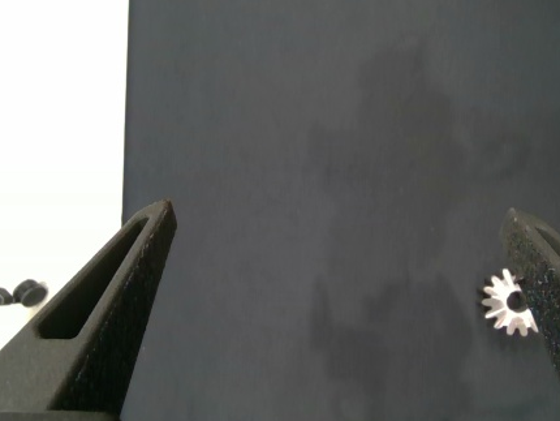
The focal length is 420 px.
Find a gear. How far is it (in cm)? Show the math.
Location: (516, 318)
Edge pixels: (491, 276), (515, 330)
Apparent span = √((515 − 491)² + (330 − 276)²) = 59 px
True span ≈ 4.4 cm
Distance = focal length × true span / apparent span = 420 × 4.4 / 59 = 31.3 cm
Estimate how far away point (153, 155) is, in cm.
43.7
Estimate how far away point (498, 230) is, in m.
0.354
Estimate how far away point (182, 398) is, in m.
0.404
